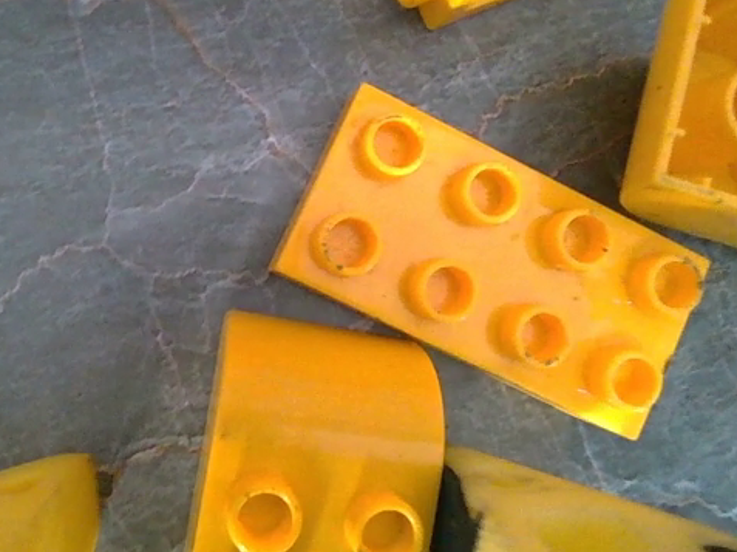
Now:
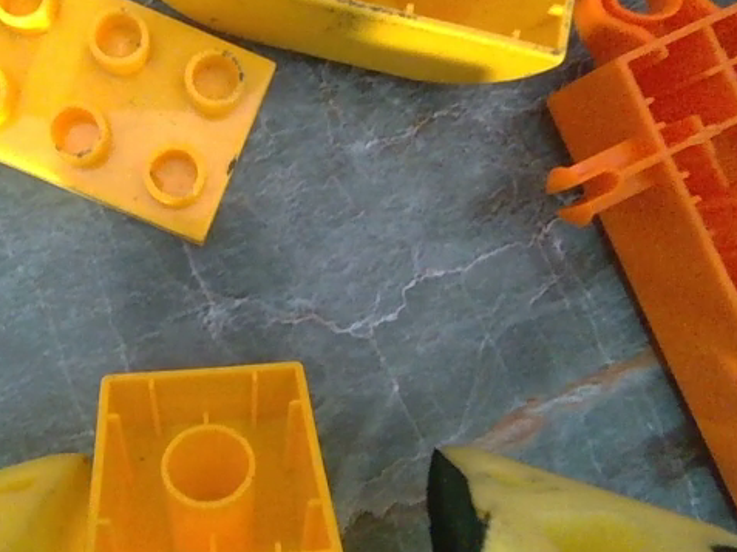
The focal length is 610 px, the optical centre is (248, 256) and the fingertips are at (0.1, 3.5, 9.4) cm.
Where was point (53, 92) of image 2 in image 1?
[506, 286]
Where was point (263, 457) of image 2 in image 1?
out of view
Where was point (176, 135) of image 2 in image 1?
[619, 332]
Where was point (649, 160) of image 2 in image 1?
out of view
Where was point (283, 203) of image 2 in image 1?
[674, 385]
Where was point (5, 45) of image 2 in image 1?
[460, 236]
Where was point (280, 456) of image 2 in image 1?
out of view
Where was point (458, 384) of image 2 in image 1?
out of view
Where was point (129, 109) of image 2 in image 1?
[576, 305]
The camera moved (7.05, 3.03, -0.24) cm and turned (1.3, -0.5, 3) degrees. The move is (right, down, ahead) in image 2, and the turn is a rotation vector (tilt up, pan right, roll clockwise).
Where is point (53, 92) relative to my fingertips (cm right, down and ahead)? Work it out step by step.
Match in image 1: (506, 286)
Lens distortion: small
With the camera's turn undone = (506, 286) rotated by (-1.3, 0.5, -3) degrees = (514, 286)
Parallax in x = 514 - 53 = 461 px
Pixels from centre = 514 - 248 = 266 px
Depth = (focal length * move right - pixels from centre * move ahead) / parallax = (610 * 7.05 - 266 * (-0.24)) / 461 = (4300.5 - (-63.84)) / 461 = 4364.34 / 461 = 9.5 cm
Right of the camera = (x - centre x) * depth / focal length = (53 - 248) * 9.5 / 610 = -3.0 cm
Down from the camera = (y - centre y) * depth / focal length = (92 - 256) * 9.5 / 610 = -2.6 cm
From the fingertips = (right, down, depth) - fingertips = (-3.0, -2.6, 9.5) - (0.1, 3.5, 9.4) = (-3.1, -6.1, 0.1) cm
Between the fingers? no
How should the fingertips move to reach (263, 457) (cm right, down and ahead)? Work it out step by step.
Match in image 1: out of view, so can't triangulate
Depth ≈ 9.6 cm
Right of the camera = (x - centre x) * depth / focal length = (263 - 248) * 9.6 / 610 = 0.2 cm
Down from the camera = (y - centre y) * depth / focal length = (457 - 256) * 9.6 / 610 = 3.2 cm
From the fingertips = (right, down, depth) - fingertips = (0.2, 3.2, 9.6) - (0.1, 3.5, 9.4) = (0.1, -0.3, 0.2) cm
Between the fingers? yes
